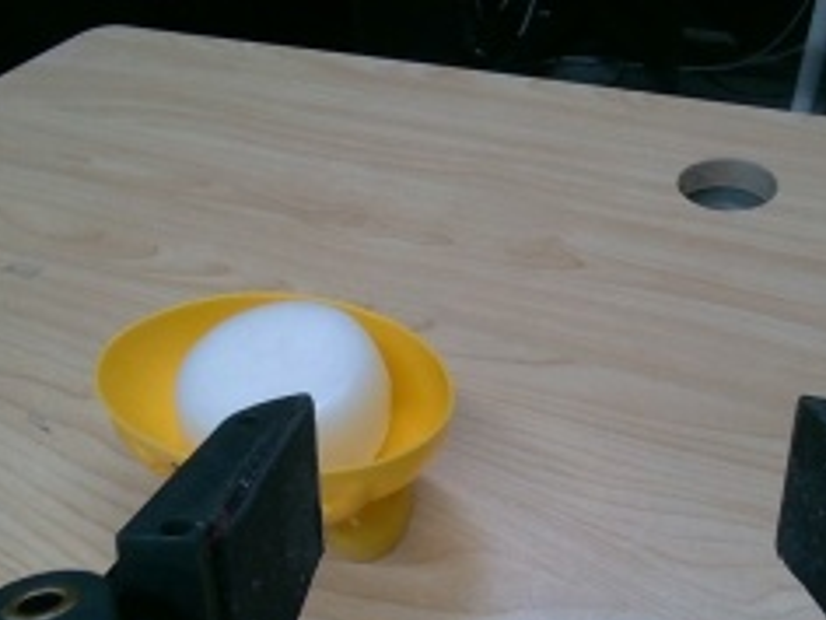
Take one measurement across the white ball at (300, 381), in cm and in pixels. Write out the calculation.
True size ≈ 6.4 cm
Edge pixels: (188, 360), (391, 398)
Apparent size = √((391 - 188)² + (398 - 360)²) = 207 px
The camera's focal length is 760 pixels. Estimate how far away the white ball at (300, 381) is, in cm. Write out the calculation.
Depth = focal length · true size / apparent size = 760 · 6.4 / 207 = 23.5 cm
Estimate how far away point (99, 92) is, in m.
0.538
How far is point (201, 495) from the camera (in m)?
0.075
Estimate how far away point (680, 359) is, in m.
0.310
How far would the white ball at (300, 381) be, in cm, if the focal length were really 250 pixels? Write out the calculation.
Depth = focal length · true size / apparent size = 250 · 6.4 / 207 = 7.7 cm
